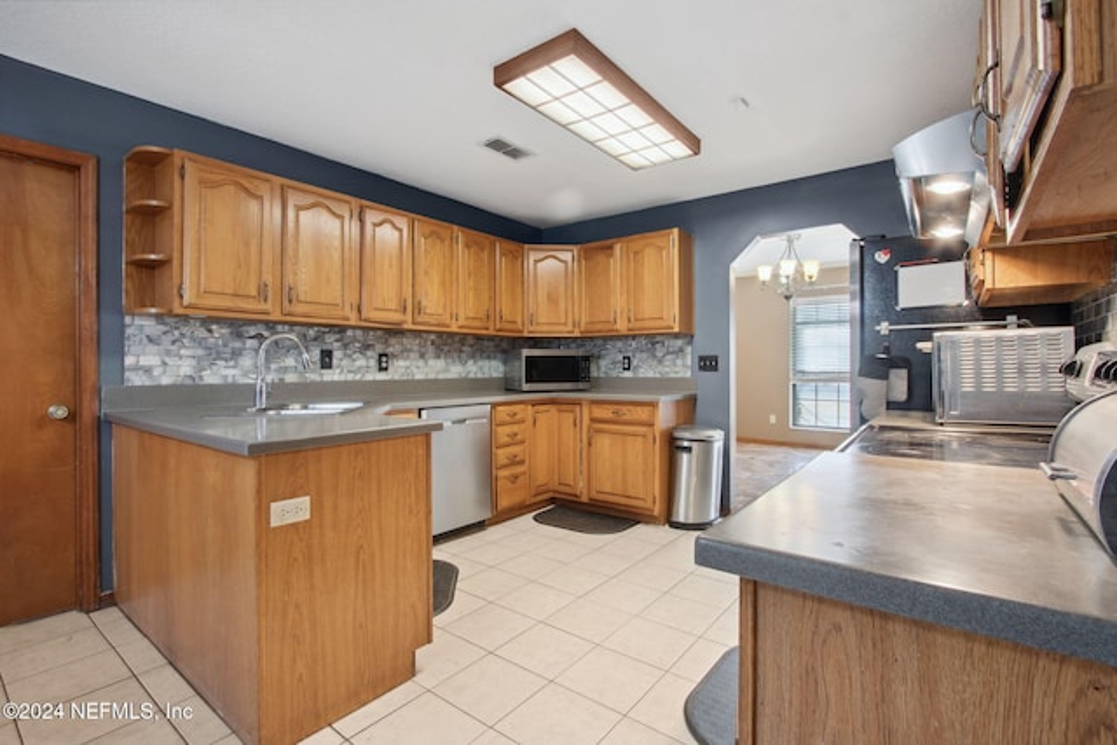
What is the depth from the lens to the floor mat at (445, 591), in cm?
265.6
